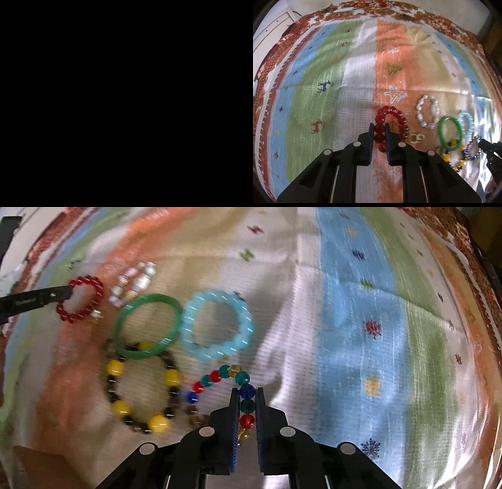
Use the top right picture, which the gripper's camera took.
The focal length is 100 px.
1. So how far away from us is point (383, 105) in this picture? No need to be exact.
Around 17 cm
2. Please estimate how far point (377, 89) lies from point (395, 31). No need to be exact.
Around 27 cm
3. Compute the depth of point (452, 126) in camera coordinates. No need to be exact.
Around 16 cm
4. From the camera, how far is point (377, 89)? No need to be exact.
Around 18 cm
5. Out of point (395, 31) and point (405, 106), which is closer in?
Point (405, 106)
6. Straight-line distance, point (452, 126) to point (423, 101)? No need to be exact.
Around 9 cm
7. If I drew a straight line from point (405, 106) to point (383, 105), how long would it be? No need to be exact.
Around 4 cm
